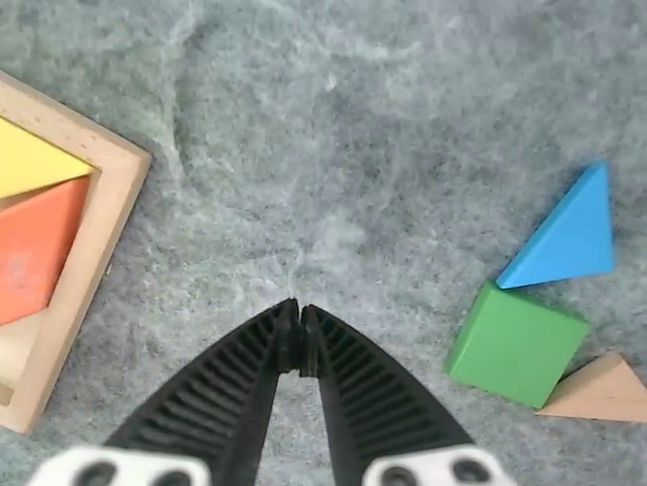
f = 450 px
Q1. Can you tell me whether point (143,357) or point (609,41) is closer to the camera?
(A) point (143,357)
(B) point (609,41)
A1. B

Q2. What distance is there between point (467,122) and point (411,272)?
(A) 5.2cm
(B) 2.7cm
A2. A

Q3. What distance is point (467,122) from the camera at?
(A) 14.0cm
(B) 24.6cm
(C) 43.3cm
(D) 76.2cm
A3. A

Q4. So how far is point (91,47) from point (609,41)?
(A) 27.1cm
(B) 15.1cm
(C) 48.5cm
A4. B

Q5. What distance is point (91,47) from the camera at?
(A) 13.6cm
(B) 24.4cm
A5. A

